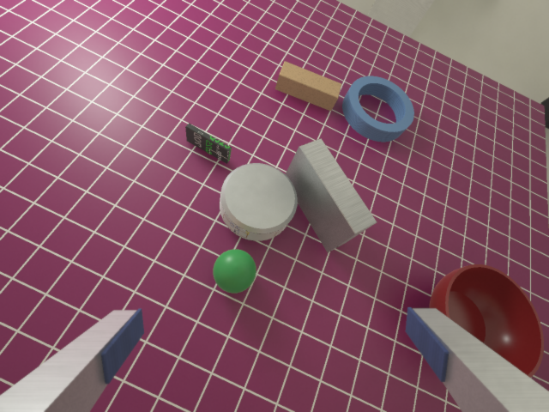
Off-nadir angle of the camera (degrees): 27
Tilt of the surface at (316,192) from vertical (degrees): 0
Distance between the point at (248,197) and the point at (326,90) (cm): 20.9
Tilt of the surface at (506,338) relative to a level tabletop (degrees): 59
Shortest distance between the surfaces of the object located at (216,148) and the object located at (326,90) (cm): 14.1
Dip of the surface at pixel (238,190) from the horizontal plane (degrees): 0
